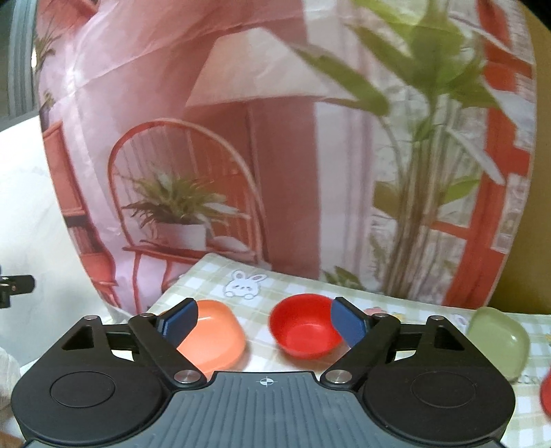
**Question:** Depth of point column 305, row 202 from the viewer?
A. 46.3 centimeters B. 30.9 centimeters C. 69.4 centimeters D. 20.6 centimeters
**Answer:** A

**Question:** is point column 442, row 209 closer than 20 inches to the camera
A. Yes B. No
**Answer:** A

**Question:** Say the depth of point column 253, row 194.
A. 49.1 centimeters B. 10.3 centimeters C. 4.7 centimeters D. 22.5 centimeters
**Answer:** A

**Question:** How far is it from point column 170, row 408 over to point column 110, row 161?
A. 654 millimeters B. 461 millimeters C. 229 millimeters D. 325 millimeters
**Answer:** A

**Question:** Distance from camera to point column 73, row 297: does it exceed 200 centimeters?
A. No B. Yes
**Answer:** A

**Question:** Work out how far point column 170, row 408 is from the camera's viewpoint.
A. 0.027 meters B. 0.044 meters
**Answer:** B

